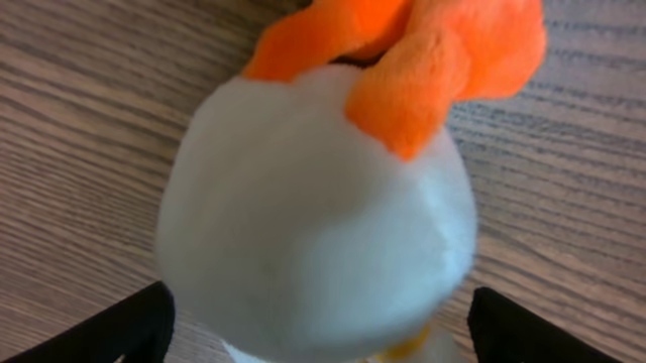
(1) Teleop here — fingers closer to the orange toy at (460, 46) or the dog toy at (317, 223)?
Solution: dog toy
